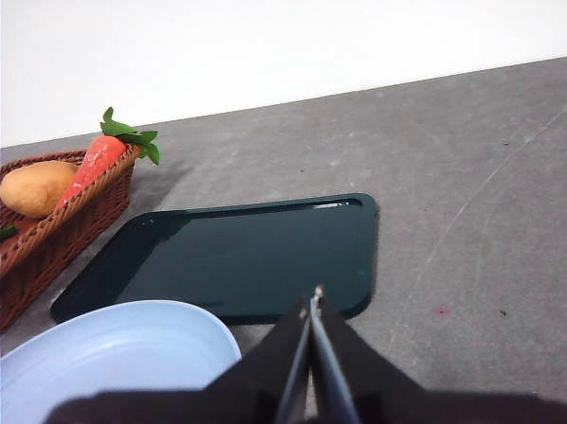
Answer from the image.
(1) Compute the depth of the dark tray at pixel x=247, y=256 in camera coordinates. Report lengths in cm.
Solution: Approximately 37.0 cm
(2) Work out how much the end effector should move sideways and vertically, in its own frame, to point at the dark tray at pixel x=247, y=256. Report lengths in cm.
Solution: Left by 5.5 cm / down by 8.7 cm
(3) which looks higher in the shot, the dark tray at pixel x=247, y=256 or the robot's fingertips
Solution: The dark tray at pixel x=247, y=256
